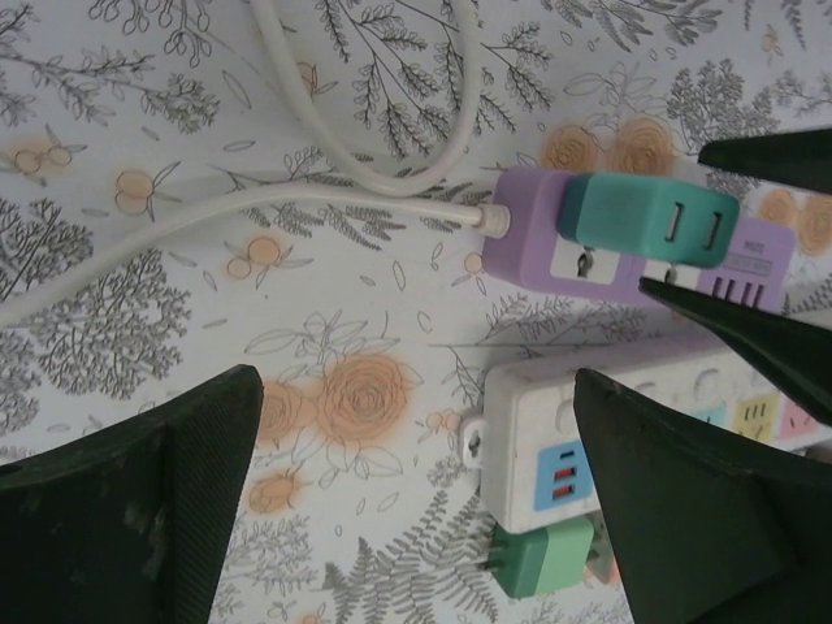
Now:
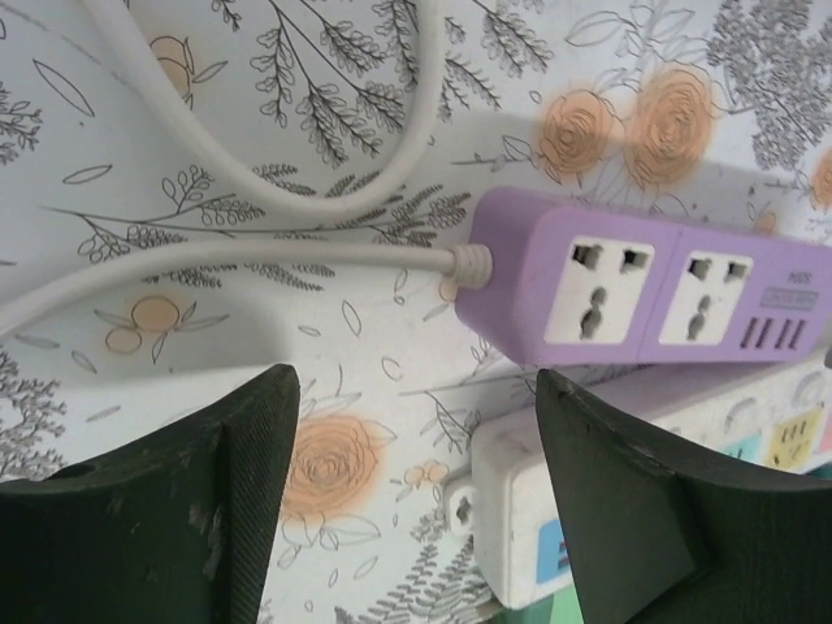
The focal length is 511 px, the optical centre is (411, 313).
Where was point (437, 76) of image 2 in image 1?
[474, 104]
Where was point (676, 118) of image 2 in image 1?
[646, 154]
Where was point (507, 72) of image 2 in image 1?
[522, 107]
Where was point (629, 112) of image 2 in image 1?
[610, 145]
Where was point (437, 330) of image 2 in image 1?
[461, 296]
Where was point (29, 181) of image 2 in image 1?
[202, 146]
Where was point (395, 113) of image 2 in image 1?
[443, 128]
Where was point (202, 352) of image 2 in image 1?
[290, 286]
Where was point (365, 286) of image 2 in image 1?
[411, 252]
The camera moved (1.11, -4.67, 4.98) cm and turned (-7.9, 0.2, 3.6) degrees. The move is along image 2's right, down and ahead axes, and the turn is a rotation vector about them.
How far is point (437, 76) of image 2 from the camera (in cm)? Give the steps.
Same point in image 1: (474, 104)
Lens distortion: small
With the camera's turn undone = (474, 104) rotated by (7.9, -0.2, -3.6) degrees = (460, 13)
Disparity in y = 13 - 76 = -63 px
Pixels from centre = 13 - 313 = -300 px
Depth = (focal length * move down - pixels from centre * move ahead) / disparity = (511 * (-4.67) - (-300) * 4.98) / (-63) = (-2386.37 - (-1494)) / (-63) = -892.37 / (-63) = 14.2 cm
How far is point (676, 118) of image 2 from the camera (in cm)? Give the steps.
Same point in image 1: (646, 154)
Lens distortion: small
With the camera's turn undone = (646, 154) rotated by (7.9, -0.2, -3.6) degrees = (644, 57)
Disparity in y = 57 - 118 = -61 px
Pixels from centre = 57 - 313 = -256 px
Depth = (focal length * move down - pixels from centre * move ahead) / disparity = (511 * (-4.67) - (-256) * 4.98) / (-61) = (-2386.37 - (-1274.88)) / (-61) = -1111.49 / (-61) = 18.2 cm
